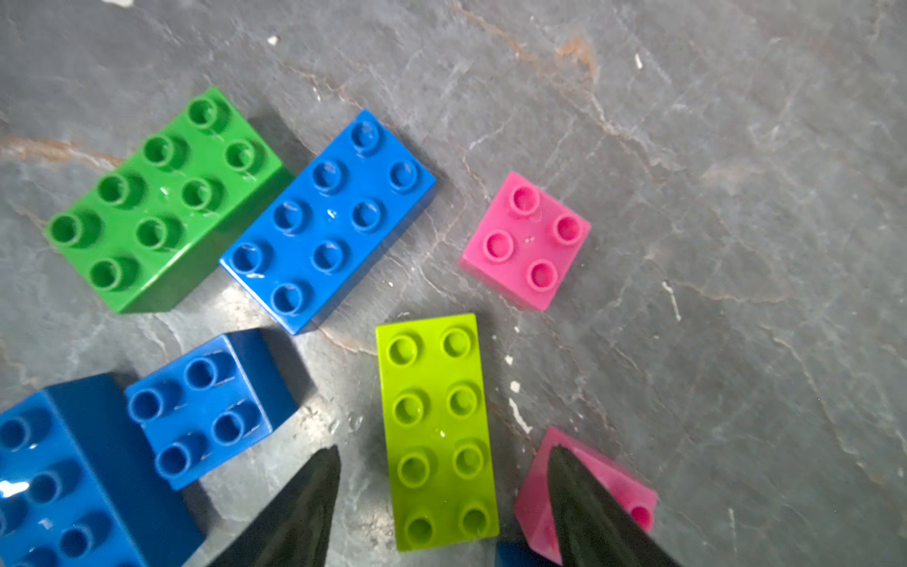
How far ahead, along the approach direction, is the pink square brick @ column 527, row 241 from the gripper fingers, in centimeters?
The pink square brick @ column 527, row 241 is 3 centimeters ahead.

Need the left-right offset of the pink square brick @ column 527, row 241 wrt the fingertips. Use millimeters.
Best guess: 25 millimeters right.

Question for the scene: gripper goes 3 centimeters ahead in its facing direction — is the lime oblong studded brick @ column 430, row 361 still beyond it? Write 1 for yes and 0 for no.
0

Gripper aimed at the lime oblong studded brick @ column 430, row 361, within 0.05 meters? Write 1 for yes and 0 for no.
1

